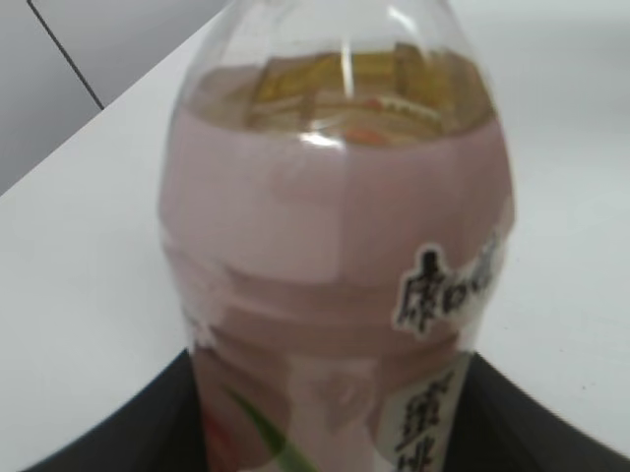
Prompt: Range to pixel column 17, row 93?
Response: 50cm.

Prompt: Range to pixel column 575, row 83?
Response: 33cm.

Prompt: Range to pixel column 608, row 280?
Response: 23cm.

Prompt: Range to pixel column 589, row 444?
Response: 7cm.

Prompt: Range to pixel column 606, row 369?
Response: 20cm.

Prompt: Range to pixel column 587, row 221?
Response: 25cm.

